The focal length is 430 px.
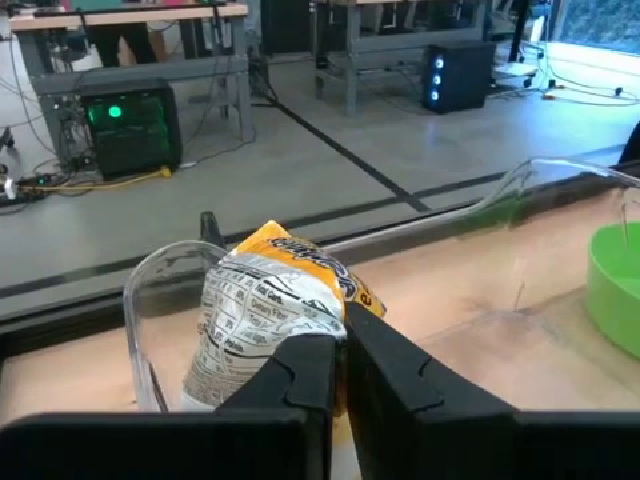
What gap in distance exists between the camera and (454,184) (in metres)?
2.605

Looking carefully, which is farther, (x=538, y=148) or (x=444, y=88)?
(x=444, y=88)

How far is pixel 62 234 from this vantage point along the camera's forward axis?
214.0 centimetres

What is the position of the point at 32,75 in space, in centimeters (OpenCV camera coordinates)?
(-172.3, -98.8, 250.4)

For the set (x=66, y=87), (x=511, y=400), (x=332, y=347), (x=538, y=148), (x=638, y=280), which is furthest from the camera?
(x=538, y=148)

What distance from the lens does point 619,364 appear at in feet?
0.882

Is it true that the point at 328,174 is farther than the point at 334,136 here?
No

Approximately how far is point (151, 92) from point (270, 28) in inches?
107.09

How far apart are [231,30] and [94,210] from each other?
1.500 m

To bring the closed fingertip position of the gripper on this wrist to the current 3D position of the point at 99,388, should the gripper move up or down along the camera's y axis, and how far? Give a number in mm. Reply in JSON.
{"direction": "down", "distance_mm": 70}

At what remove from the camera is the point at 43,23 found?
2.324 meters

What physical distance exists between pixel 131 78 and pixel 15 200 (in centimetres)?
99.2

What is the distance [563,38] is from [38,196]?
209.67 inches

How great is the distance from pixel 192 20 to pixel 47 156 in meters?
1.372

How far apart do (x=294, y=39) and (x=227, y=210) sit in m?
3.406

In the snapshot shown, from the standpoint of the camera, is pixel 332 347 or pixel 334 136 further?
pixel 334 136

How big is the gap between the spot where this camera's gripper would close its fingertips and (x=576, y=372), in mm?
223

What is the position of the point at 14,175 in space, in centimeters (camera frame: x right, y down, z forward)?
(-197.1, -41.7, 268.0)

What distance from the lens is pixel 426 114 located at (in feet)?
12.367

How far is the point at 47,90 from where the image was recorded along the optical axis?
247.7 cm

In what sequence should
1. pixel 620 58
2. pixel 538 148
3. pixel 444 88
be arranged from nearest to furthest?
pixel 538 148
pixel 444 88
pixel 620 58

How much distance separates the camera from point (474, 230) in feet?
1.312

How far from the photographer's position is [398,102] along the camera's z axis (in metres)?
4.046

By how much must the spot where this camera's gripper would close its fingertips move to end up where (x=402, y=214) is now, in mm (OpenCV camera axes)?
(424, -157, 2194)

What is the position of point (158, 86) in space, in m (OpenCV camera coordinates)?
(-0.981, -0.932, 2.573)

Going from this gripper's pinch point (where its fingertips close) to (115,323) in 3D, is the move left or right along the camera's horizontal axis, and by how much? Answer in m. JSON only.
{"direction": "left", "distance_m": 0.147}

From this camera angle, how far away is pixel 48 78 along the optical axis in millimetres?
2503
